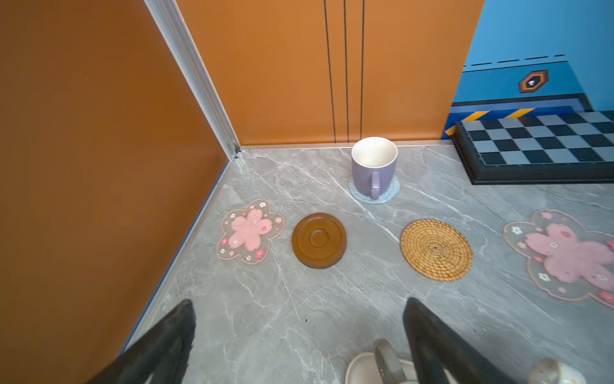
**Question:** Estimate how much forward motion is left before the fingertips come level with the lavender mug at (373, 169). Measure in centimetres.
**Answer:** ~31 centimetres

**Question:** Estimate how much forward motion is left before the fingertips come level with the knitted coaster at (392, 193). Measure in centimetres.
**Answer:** ~34 centimetres

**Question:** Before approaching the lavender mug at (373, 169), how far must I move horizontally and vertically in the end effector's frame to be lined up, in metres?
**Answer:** Right by 0.14 metres and down by 0.06 metres

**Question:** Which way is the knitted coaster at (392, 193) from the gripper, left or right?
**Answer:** Right

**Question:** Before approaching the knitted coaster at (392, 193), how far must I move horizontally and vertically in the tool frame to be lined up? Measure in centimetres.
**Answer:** Right by 21 centimetres and down by 13 centimetres

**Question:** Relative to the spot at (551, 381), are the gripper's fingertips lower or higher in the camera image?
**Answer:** Higher

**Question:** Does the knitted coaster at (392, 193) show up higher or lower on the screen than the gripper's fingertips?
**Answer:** Higher

